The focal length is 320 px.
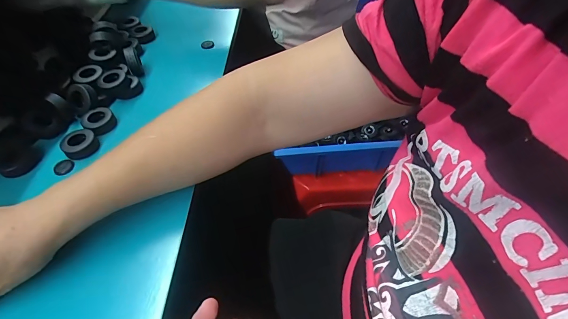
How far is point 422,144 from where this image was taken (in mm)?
234

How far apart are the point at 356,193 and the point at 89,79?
531mm

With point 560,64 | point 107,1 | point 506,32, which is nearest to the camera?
point 560,64

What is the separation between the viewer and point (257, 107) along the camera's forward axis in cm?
28.2

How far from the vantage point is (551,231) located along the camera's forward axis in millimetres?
152

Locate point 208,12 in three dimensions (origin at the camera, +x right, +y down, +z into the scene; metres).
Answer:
(-0.131, -0.256, 0.549)

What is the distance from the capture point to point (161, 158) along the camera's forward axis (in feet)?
0.934

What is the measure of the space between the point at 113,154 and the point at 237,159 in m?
0.113

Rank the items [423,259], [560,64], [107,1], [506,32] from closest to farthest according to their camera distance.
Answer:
[560,64], [506,32], [423,259], [107,1]

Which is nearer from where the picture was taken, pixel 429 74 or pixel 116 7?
pixel 429 74

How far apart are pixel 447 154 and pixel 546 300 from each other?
0.311 ft

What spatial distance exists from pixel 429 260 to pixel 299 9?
68.5 cm

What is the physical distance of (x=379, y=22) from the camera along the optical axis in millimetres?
228

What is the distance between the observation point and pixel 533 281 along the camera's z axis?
15.8cm

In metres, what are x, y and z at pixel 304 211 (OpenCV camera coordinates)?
(0.048, 0.119, 0.720)

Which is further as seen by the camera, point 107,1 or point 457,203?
point 107,1

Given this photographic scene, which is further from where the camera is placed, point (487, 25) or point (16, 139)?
point (16, 139)

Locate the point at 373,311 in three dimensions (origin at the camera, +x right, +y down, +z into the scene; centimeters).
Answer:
(7.6, 12.9, 26.9)

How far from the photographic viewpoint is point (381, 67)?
0.759 ft

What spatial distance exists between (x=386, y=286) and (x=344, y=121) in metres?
0.144

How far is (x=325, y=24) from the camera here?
796 millimetres

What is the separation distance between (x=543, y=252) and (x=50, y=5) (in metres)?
0.762

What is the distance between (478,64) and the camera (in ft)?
0.609
